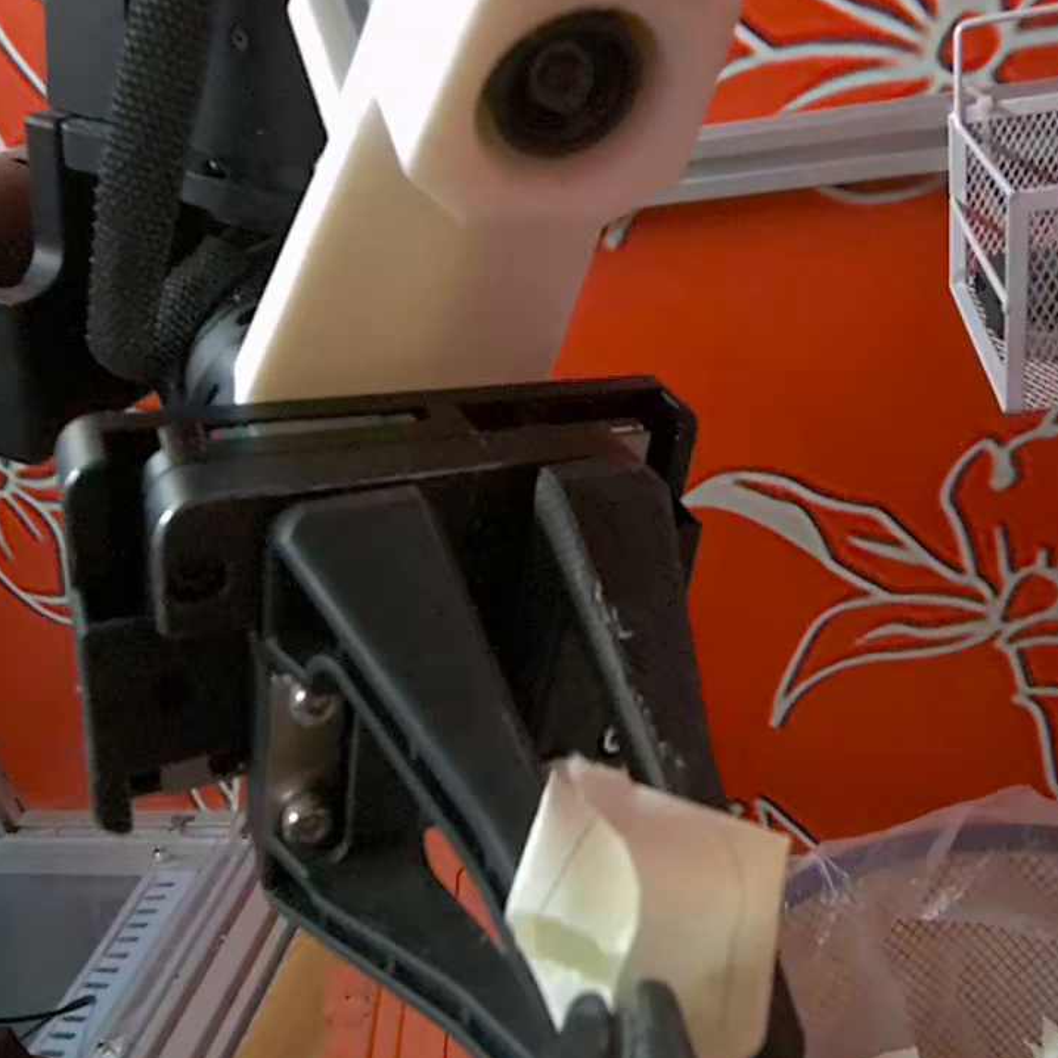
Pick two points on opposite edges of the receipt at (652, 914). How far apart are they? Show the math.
Physical size: about 2.8 cm
Edge pixels: (517, 875), (775, 950)
Size in pixels = sqrt((775 - 517)^2 + (950 - 875)^2) = 269 px
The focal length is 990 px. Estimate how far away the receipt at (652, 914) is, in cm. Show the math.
Depth = focal length * physical size / size in pixels = 990 * 2.8 / 269 = 10.3 cm
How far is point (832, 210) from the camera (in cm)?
52.7
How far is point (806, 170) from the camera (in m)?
0.49
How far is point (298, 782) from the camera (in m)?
0.14
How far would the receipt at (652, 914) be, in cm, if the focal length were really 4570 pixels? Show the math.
Depth = focal length * physical size / size in pixels = 4570 * 2.8 / 269 = 47.6 cm
